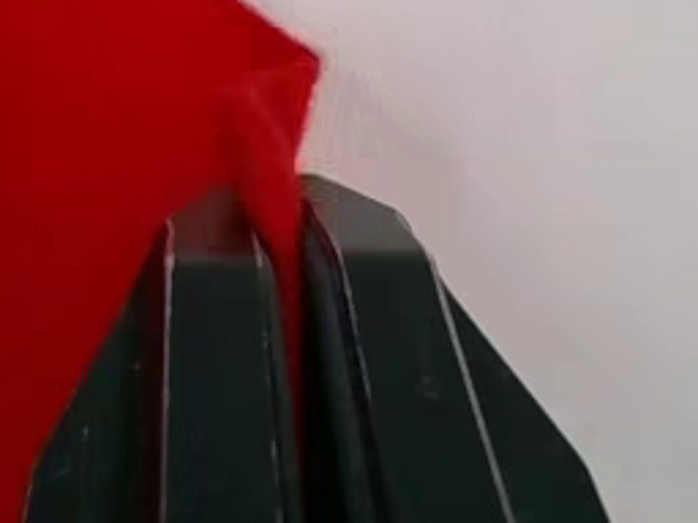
### How far is the spot at pixel (470, 467) from where the picture was taken?
0.065 metres

### Depth to the spot at pixel (391, 453), please.
0.064 metres

### What is the depth value of the spot at pixel (145, 333)?
0.072 metres

### I want to know how far the spot at pixel (347, 385) is from the spot at pixel (145, 333).
0.014 metres

### How far away from the viewer does the spot at pixel (96, 379) sit?
0.069 metres

### what's the real distance the spot at pixel (96, 379) to the spot at pixel (194, 265)
0.010 metres

